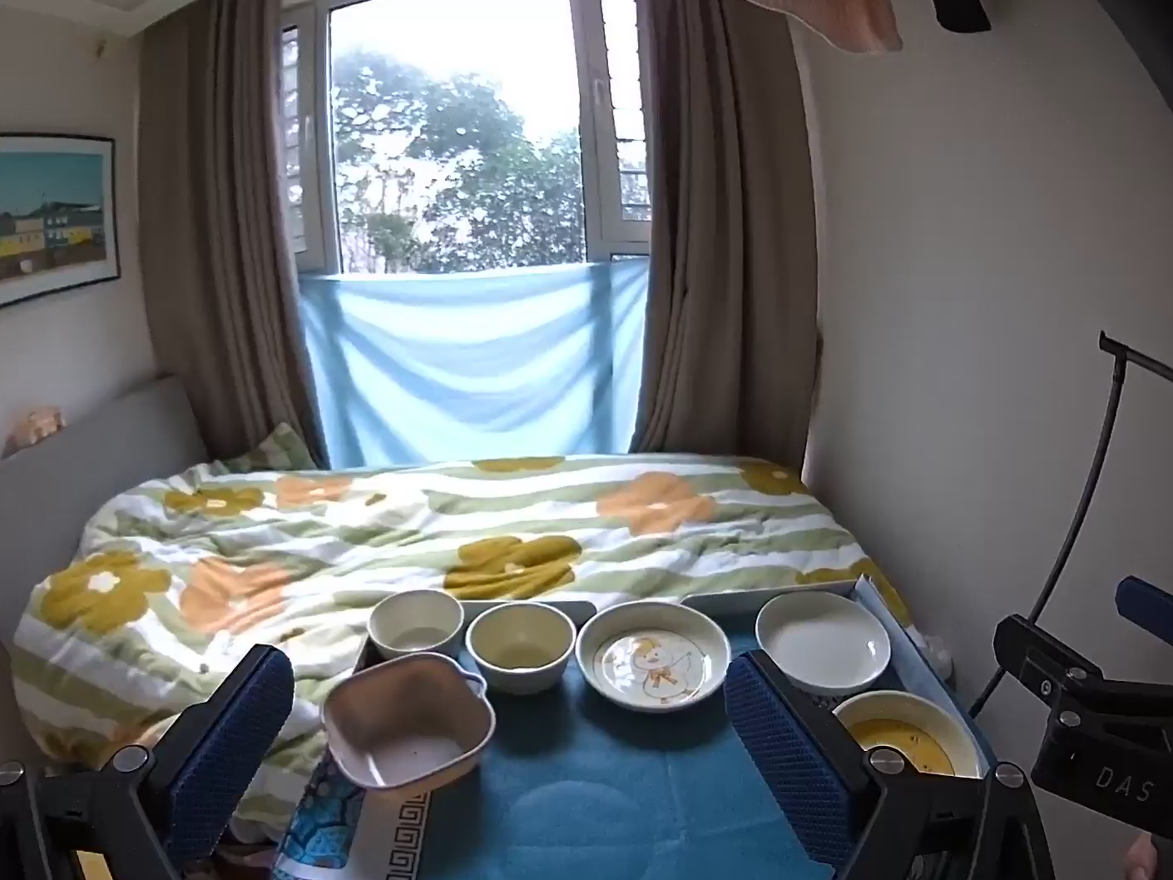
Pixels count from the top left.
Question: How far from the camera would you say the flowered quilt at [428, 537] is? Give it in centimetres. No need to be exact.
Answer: ~121 cm

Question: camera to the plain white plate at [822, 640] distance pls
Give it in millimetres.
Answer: ~536 mm

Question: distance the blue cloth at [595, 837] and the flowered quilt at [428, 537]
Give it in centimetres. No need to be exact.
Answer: ~91 cm

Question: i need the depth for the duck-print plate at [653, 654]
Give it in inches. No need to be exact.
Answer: ~23 in

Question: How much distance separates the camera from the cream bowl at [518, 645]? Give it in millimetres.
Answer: ~578 mm

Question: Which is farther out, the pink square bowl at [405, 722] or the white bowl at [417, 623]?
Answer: the white bowl

